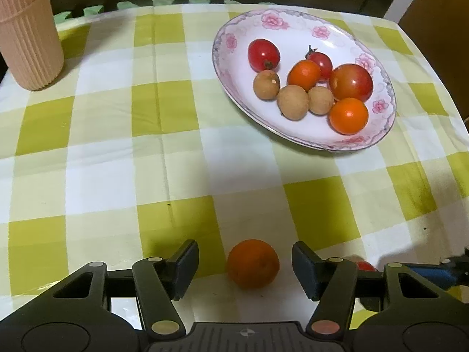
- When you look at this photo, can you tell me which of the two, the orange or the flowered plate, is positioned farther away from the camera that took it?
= flowered plate
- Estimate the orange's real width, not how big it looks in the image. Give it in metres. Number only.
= 0.034
